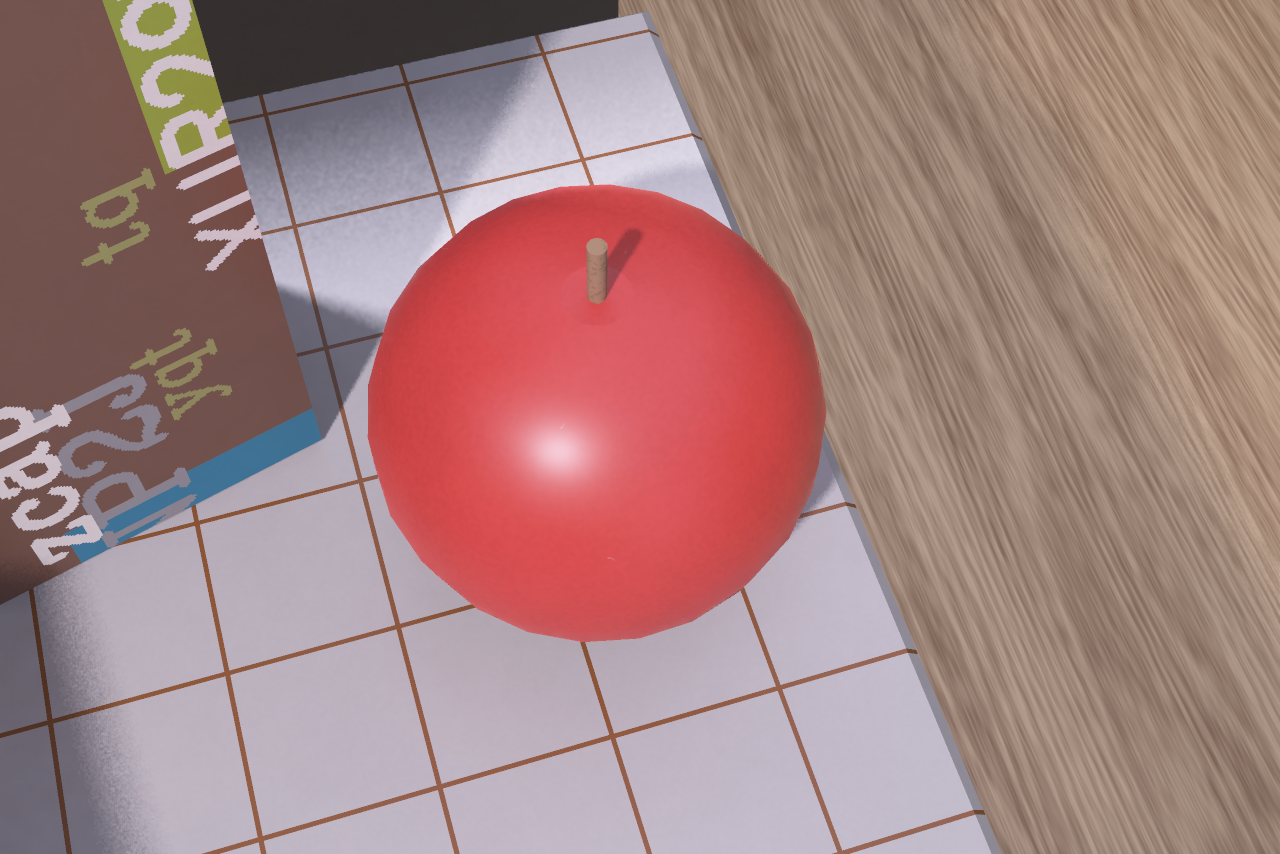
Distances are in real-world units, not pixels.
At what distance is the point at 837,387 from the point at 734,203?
19.1 cm

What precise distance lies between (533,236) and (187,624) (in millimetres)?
82

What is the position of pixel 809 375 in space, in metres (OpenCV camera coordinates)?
(0.022, -0.007, 0.218)

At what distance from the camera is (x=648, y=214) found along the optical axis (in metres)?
0.216

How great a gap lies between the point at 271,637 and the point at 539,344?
71 mm

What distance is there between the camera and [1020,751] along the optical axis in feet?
3.758

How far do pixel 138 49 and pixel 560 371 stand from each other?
0.197ft

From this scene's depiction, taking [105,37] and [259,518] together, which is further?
[259,518]

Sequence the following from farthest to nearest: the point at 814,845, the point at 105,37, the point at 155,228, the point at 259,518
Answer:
the point at 259,518, the point at 814,845, the point at 155,228, the point at 105,37

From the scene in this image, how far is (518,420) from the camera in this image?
0.201 metres

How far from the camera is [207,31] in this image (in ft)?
1.141

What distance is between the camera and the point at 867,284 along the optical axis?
52.59 inches

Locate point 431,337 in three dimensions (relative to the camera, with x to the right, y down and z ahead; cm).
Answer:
(-2.6, -1.1, 20.9)

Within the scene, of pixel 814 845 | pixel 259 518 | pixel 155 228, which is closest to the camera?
pixel 155 228

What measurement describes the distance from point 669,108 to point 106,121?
131mm

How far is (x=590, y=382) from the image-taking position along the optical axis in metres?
0.201

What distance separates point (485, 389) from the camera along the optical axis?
203 mm

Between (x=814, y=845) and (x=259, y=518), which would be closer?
(x=814, y=845)

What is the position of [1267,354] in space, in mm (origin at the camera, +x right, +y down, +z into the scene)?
(495, -57, 1311)

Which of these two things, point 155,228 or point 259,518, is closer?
point 155,228

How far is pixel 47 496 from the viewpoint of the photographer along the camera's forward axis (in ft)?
0.756

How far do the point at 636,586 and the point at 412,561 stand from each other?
0.176 ft

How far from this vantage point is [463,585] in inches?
8.55
